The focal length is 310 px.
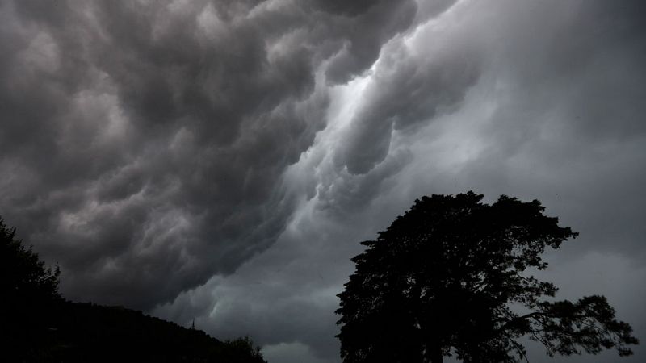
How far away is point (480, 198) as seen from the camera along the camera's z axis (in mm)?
23234

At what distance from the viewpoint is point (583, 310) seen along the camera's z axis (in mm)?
17016

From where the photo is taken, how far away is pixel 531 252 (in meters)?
19.6

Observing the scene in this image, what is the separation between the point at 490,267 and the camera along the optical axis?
1997 cm

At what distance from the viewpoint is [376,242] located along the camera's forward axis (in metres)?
28.4

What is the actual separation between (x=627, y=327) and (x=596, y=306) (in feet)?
4.62

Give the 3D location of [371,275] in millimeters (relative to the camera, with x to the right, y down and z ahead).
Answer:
(4439, 8548, 28078)

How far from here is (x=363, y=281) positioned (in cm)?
2861

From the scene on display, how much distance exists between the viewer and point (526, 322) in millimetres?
18250

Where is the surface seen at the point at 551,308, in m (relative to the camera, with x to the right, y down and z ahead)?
(13.28, 7.38, 17.92)

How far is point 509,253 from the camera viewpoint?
65.9 feet

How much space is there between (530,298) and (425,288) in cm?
646

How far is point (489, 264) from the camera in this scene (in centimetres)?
2014

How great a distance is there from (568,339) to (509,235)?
6.20m

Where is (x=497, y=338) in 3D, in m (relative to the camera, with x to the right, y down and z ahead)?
(10.50, 9.47, 18.64)
